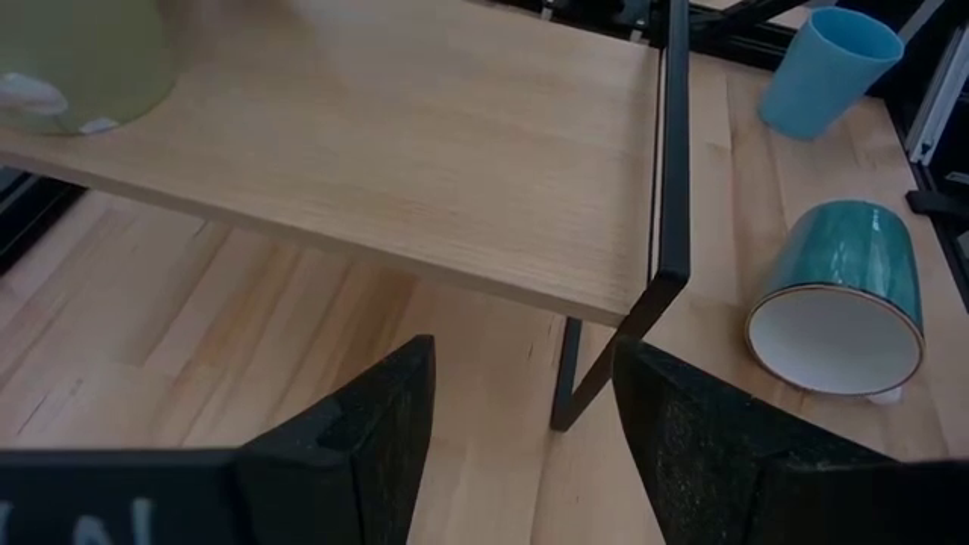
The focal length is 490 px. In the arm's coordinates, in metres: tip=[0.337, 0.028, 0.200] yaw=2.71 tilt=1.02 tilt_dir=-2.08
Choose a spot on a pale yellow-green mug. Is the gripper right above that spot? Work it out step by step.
Pale yellow-green mug: at (85, 55)
Where the gripper would land: (461, 539)
Error right in the image: about -0.165 m
Error up in the image: about 0.130 m
Image right, in the arm's axes = (cos(yaw), sin(yaw)) = (cos(2.71), sin(2.71)) = (-0.908, 0.418)
Image up, in the arm's axes = (-sin(yaw), cos(yaw)) = (-0.418, -0.908)
Move = error right * image right + error up * image up = -0.165 * (-0.908, 0.418) + 0.130 * (-0.418, -0.908) = (0.095, -0.187) m
Goal = tip + move = (0.337, 0.028) + (0.095, -0.187) = (0.432, -0.159) m
Length of the move = sqrt(0.095^2 + (-0.187)^2) = 0.210 m
Lined up (within 0.02 m)? 0.210 >= 0.02, so no
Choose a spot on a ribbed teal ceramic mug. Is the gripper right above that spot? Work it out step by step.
Ribbed teal ceramic mug: at (836, 339)
Where the gripper would land: (461, 539)
Error right in the image: about 0.241 m
Error up in the image: about 0.113 m
Image right, in the arm's axes = (cos(yaw), sin(yaw)) = (cos(2.71), sin(2.71)) = (-0.908, 0.418)
Image up, in the arm's axes = (-sin(yaw), cos(yaw)) = (-0.418, -0.908)
Move = error right * image right + error up * image up = 0.241 * (-0.908, 0.418) + 0.113 * (-0.418, -0.908) = (-0.266, -0.002) m
Goal = tip + move = (0.337, 0.028) + (-0.266, -0.002) = (0.071, 0.026) m
Length of the move = sqrt((-0.266)^2 + (-0.002)^2) = 0.266 m
Lined up (within 0.02 m)? 0.266 >= 0.02, so no
